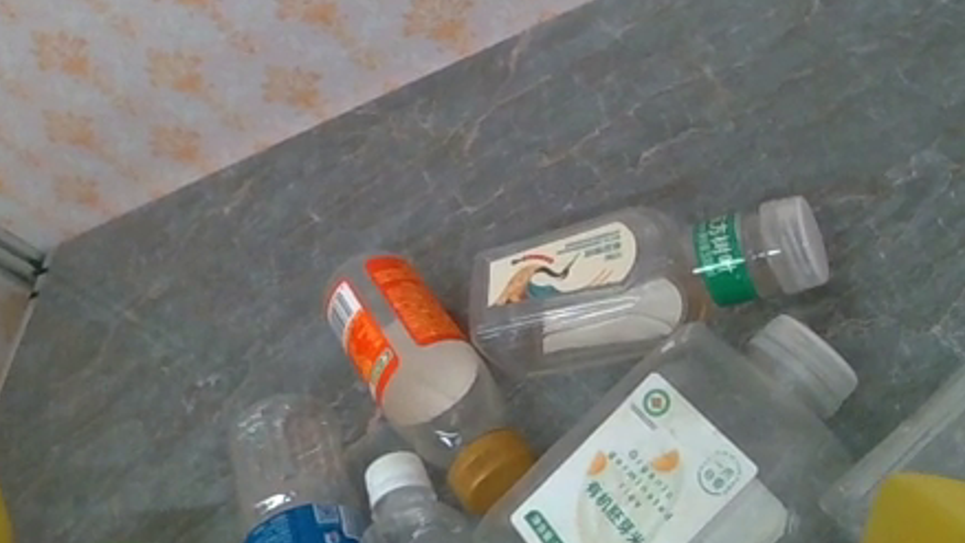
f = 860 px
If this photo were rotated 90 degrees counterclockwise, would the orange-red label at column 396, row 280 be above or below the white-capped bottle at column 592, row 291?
below
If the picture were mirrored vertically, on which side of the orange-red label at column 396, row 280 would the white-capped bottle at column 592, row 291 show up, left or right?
right
